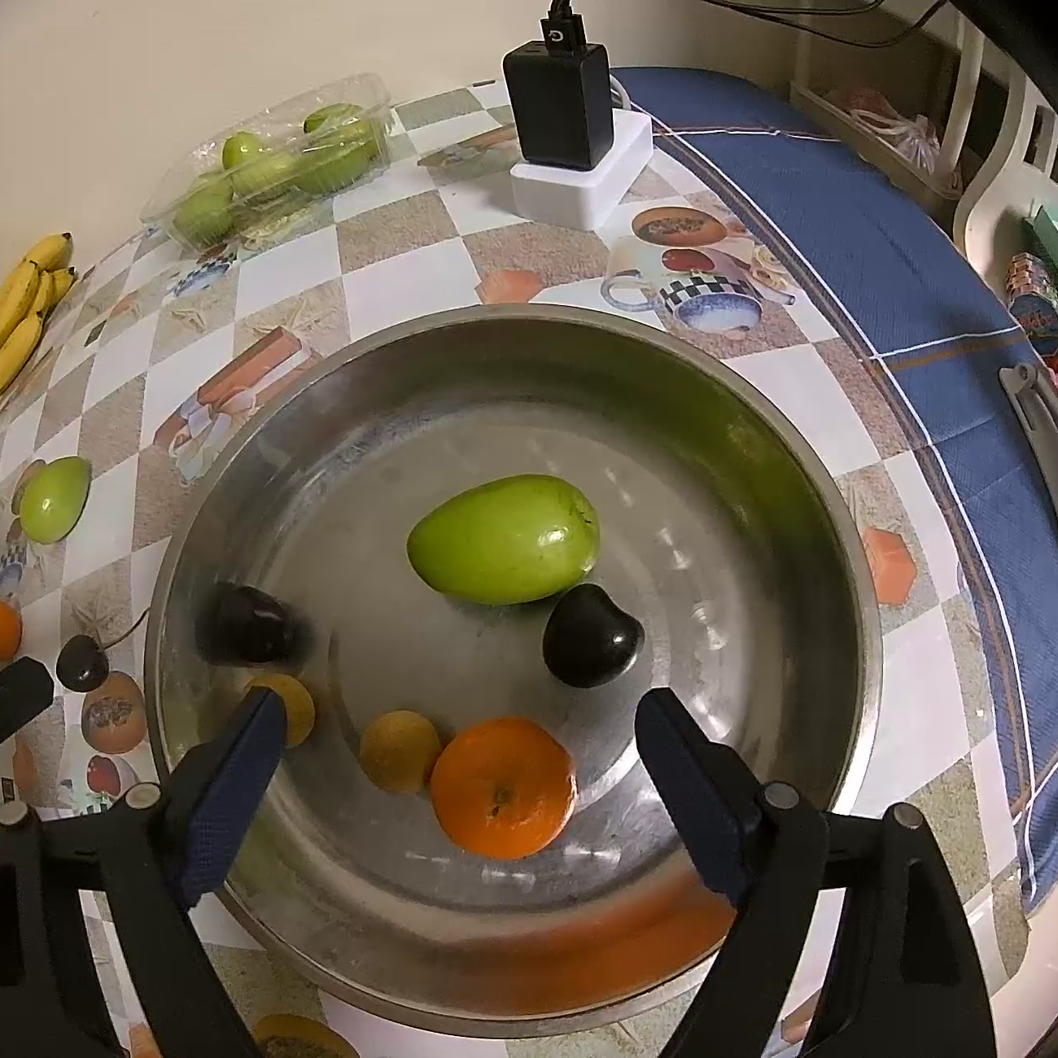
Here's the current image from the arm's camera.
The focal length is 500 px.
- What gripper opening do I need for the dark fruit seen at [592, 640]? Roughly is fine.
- 1 in.
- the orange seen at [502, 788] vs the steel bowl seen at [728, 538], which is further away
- The steel bowl.
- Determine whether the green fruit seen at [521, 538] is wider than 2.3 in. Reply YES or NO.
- NO.
